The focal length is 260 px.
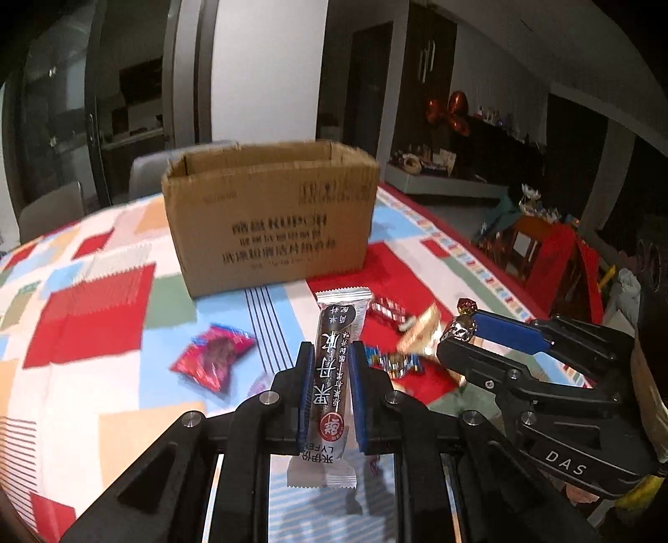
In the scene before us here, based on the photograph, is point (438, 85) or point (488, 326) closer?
point (488, 326)

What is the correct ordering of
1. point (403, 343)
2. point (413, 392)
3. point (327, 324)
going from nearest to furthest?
point (327, 324)
point (413, 392)
point (403, 343)

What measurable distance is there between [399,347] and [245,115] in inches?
54.69

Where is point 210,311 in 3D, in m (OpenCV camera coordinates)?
(-0.141, 0.032, 0.276)

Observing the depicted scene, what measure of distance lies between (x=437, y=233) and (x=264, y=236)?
1.185 feet

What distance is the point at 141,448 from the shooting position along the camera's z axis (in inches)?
5.59

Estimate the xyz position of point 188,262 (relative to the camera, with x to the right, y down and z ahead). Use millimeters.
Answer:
(-155, -23, 248)

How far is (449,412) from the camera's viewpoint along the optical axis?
20.3 cm

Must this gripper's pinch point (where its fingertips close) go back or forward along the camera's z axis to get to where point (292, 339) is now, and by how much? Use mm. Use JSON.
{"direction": "forward", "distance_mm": 129}

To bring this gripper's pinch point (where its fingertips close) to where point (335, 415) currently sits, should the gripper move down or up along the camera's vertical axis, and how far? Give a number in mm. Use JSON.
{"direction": "down", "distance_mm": 23}

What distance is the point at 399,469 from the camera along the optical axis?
5.3 centimetres

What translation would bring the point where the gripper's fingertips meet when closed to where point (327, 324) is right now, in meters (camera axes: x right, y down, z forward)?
(-0.002, -0.014, 0.003)

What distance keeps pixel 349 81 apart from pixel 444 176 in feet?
6.299

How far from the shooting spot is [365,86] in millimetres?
2440

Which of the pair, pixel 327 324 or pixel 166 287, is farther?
pixel 166 287

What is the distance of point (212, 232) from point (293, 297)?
4.82 inches

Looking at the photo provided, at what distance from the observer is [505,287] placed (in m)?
0.362

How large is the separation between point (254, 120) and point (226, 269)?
1.259m

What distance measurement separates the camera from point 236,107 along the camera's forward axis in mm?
1051

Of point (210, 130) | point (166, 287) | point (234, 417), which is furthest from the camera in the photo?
point (210, 130)

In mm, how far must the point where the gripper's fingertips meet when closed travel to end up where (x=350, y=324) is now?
18

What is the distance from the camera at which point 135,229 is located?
41.5 centimetres

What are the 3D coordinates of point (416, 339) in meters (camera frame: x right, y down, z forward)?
(0.086, 0.055, 0.242)

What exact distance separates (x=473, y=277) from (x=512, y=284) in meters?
0.086

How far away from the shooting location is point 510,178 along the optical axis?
2.857m

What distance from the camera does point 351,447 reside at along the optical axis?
177mm

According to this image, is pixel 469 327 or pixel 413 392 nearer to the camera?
pixel 469 327
